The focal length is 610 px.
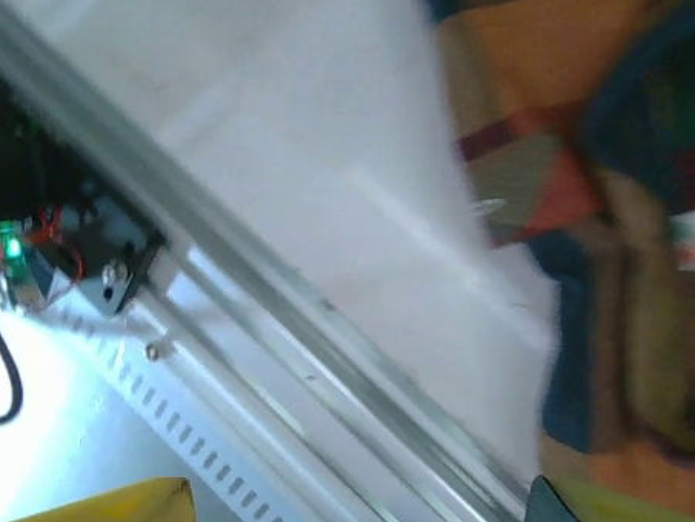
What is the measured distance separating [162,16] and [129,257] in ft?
0.412

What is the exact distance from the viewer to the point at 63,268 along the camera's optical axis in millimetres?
360

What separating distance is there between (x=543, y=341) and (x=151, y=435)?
10.19 inches

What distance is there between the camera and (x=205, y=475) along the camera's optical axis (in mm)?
369

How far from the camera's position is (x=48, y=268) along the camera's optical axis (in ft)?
1.211

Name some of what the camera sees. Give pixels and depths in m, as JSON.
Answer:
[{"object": "dark shirt", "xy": [668, 182], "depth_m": 0.181}]

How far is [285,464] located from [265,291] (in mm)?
102

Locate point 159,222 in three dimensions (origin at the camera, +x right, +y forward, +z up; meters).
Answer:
(-0.102, 0.329, 0.021)

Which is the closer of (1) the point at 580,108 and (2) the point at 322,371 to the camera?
(1) the point at 580,108

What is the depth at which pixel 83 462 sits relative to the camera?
427 millimetres

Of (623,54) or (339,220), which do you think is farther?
(339,220)

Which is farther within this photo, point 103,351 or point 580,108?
point 103,351

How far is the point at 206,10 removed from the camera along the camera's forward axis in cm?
27.9

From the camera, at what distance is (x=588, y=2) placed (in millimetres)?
180

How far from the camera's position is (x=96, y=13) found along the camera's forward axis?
0.309 m

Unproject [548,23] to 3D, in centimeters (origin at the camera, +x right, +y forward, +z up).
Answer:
(6.0, 18.4, 7.1)

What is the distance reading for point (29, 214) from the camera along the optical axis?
0.344 meters

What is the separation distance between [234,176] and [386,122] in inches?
3.34
